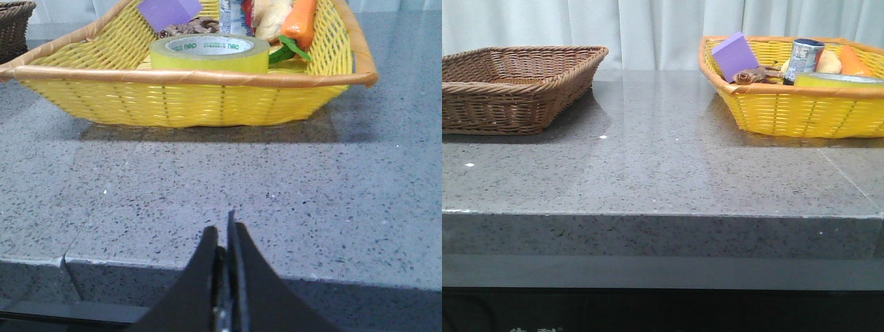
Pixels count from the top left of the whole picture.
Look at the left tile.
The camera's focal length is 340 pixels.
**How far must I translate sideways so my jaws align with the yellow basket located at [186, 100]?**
0.030 m to the left

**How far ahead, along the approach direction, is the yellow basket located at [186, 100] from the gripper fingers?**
0.177 m

